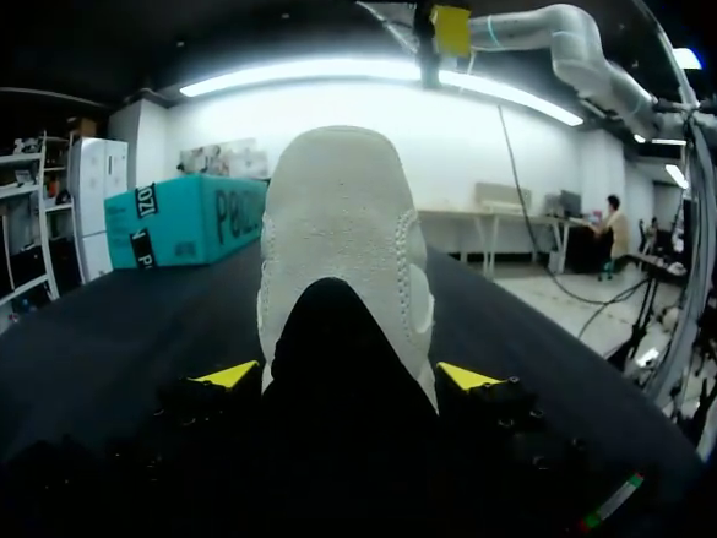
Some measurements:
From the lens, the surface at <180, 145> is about 266.0 cm away.
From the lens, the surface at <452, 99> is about 276.4 cm away.
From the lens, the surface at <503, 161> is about 297.0 cm away.
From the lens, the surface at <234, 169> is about 262.1 cm away.
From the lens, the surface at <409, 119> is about 281.3 cm away.
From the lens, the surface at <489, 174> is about 300.4 cm away.
